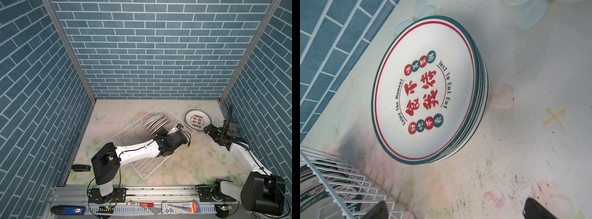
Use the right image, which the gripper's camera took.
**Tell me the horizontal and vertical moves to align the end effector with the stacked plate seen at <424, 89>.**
4.4 cm left and 3.9 cm up in the end effector's frame.

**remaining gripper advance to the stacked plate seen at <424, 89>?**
Something like 15.8 cm.

